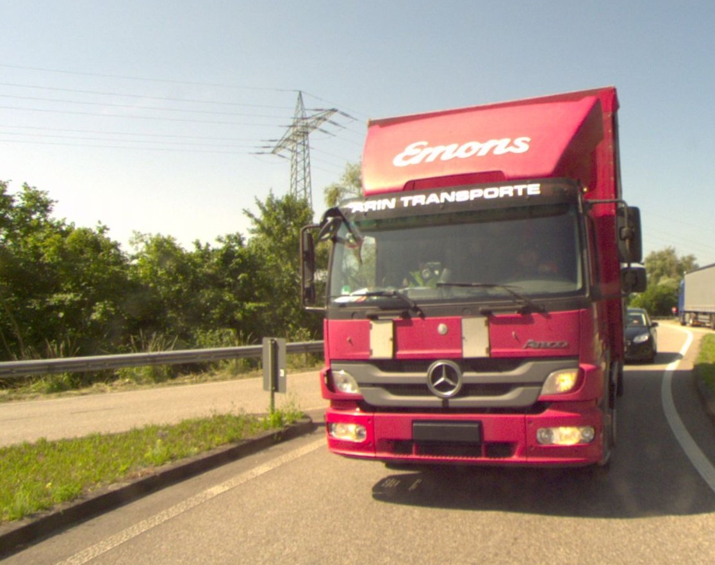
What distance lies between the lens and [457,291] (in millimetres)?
5422

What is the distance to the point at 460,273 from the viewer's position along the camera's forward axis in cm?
558

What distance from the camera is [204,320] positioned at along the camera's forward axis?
2320 centimetres

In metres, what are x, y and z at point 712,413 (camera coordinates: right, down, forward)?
(4.91, 1.78, 7.20)

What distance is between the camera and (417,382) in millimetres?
4276

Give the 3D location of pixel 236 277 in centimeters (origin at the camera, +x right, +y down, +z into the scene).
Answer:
(-488, -18, 2665)

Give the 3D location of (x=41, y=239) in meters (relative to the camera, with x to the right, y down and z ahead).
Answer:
(-9.96, -1.31, 21.37)

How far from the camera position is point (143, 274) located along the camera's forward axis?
21.6 meters

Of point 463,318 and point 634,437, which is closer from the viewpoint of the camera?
point 463,318

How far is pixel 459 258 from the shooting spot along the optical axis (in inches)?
220

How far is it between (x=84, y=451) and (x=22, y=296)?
1628 cm

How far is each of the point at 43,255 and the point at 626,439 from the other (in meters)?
20.9

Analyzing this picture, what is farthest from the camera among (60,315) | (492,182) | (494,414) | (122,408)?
(60,315)

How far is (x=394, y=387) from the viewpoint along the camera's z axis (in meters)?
4.33

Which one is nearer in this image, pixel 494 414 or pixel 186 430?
pixel 494 414

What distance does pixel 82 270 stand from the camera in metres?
19.4

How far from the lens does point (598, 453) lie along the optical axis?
12.4ft

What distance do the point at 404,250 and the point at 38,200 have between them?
666 inches

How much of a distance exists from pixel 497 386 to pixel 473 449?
515mm

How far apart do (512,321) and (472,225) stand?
2.63 ft

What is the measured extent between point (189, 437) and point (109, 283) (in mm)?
14754

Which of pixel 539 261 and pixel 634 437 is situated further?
pixel 634 437

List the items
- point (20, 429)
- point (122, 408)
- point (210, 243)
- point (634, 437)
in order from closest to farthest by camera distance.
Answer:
1. point (634, 437)
2. point (20, 429)
3. point (122, 408)
4. point (210, 243)
